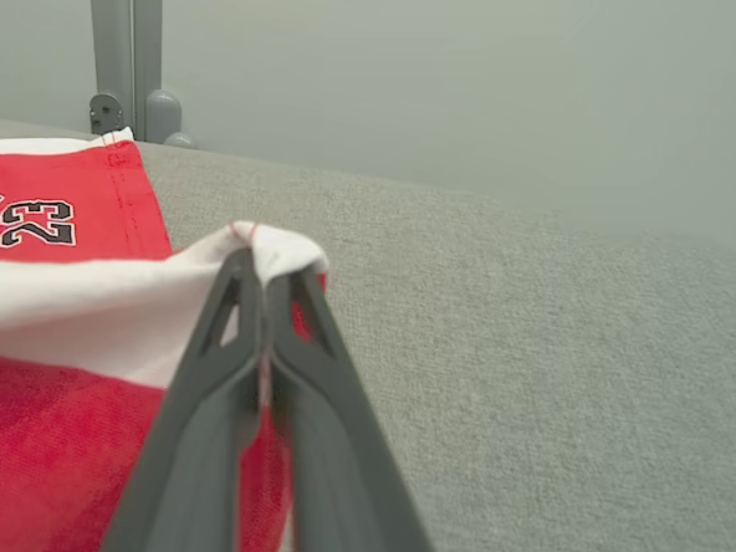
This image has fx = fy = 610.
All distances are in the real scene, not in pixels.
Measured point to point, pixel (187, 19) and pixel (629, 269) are 46.4 cm apart.
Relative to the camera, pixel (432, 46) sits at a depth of 61.5 cm.
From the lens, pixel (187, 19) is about 58.0 cm away.
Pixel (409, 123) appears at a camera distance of 67.1 cm.
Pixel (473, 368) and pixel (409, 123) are 45.8 cm apart.
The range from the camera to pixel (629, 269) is 35.1 cm.
